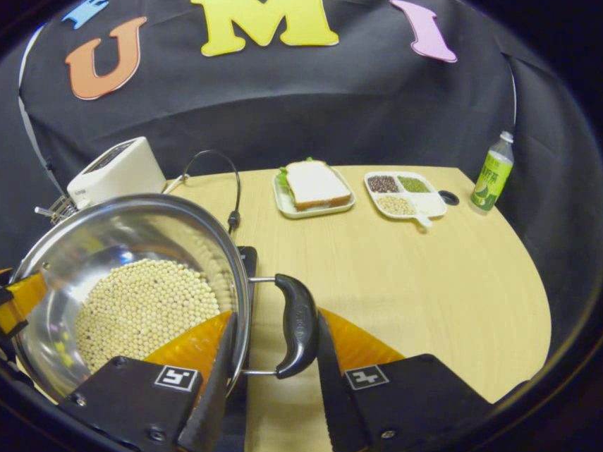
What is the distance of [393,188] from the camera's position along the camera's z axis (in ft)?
1.48

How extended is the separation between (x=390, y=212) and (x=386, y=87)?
42.0cm

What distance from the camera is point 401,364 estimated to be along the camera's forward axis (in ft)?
0.23

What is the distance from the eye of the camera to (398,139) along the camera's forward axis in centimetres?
60.7

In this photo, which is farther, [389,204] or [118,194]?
[389,204]

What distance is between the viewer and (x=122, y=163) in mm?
300

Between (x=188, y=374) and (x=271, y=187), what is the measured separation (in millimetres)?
443

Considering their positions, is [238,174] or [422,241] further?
[238,174]

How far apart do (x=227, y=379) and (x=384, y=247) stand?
32.6cm

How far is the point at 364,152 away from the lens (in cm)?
63.5

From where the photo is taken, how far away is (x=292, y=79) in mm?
464

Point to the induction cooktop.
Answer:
[247, 261]

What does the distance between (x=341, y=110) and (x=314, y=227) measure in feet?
1.31

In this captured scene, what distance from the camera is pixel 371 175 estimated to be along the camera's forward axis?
483mm

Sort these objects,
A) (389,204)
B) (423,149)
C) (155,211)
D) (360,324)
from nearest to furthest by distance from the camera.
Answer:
1. (155,211)
2. (360,324)
3. (389,204)
4. (423,149)

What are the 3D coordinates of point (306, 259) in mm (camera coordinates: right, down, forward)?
(8, 57, 340)

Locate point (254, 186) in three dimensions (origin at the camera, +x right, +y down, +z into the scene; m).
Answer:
(-0.102, -0.098, 0.478)

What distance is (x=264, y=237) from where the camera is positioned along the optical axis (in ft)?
1.23
